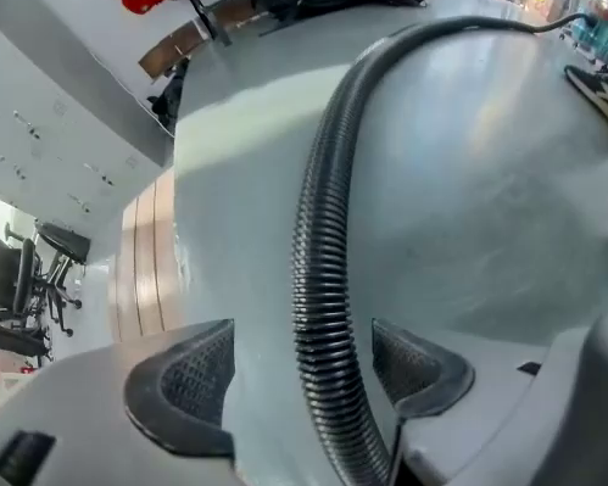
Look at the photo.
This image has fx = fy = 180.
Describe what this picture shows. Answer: A wide-angle view from a gripper shows its two open fingers around a black ribbed hose lying on a grey-green surface, with an office chair off to the left.
which is nearer, the spot at x=254, y=199 or the spot at x=399, y=160 Answer: spot at x=399, y=160
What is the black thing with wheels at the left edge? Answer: It is an office chair.
Which is closest to the camera between the spot at x=228, y=168 and the spot at x=271, y=247? Answer: spot at x=271, y=247
Length of the straight line joining the hose at x=324, y=278 and the spot at x=233, y=236 in mm? Roughly is fine. Answer: 113
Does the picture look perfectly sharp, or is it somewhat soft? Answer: It looks somewhat soft, with smeared fine detail.
Looking at this photo, would you say the hose at x=324, y=278 is nearer to the camera than the spot at x=286, y=271? Yes or no? Answer: yes
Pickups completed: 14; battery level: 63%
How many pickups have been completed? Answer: 14 pickups
